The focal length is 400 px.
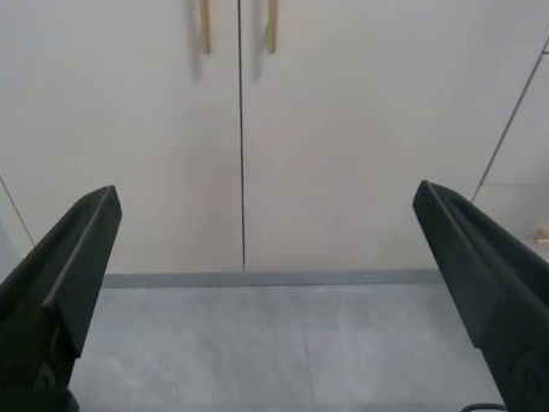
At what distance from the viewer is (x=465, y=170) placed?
70.4cm

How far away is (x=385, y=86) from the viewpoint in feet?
1.924

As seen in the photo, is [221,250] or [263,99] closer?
[263,99]

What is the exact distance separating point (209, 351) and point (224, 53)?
599mm

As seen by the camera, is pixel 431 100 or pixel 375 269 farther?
pixel 375 269

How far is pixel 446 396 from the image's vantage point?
0.809 m

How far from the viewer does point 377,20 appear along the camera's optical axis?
52.5 cm

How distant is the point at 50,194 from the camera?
0.652 m

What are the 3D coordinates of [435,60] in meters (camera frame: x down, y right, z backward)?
(-0.198, 0.218, -0.568)

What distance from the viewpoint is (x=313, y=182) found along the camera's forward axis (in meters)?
0.695

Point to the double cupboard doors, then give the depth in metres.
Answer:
(241,125), 0.607 metres

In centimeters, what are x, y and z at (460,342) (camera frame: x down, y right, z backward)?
(29.4, 39.5, -88.2)

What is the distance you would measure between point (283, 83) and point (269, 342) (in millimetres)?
548

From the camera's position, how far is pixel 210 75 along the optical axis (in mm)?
548

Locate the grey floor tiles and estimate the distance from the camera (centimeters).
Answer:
[254,345], 85.0 centimeters

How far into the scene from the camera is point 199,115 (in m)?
0.587

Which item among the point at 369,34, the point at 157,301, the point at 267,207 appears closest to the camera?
the point at 369,34

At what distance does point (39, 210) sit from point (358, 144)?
1.826 ft

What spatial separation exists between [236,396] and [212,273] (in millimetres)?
248
